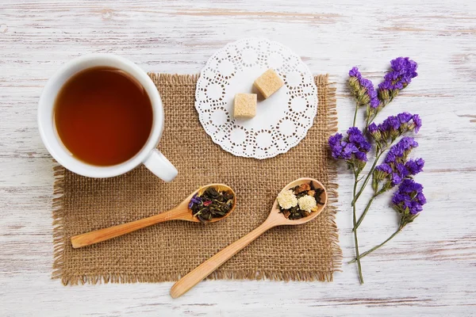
<question>Q: distance between the wooden spoon at pixel (x=151, y=220) and the burlap mat at pixel (x=198, y=238), in cm? No need to be exact. Answer in JSON.</question>
<answer>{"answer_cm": 4}</answer>
<question>I want to know how far the wooden spoon at pixel (x=151, y=220) is from the camera. In cm, please. No need to be exact. Answer in JSON.</question>
<answer>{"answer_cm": 50}</answer>
<question>Compute the norm of the vector from the white ceramic cup at pixel (x=79, y=165) to the point at (x=252, y=191). In cm, please. No need to be exact. Answer in JSON.</question>
<answer>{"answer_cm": 15}</answer>
<question>What is the distance between the camera and the white ceramic cup at pixel (x=79, y=165), in cm? No need to be exact. Answer in JSON.</question>
<answer>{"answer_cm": 45}</answer>
